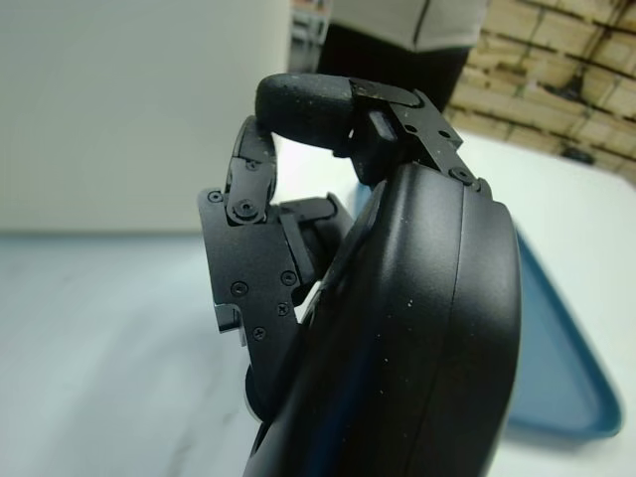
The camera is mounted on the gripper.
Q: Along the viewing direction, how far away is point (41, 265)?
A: 22.6 centimeters
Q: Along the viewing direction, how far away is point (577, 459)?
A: 19.1 centimeters
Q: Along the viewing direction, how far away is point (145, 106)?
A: 19.0 centimeters
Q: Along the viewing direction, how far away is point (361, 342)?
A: 5.4 centimeters
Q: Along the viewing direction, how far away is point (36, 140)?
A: 19.3 centimeters
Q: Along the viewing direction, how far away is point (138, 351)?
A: 19.5 centimeters
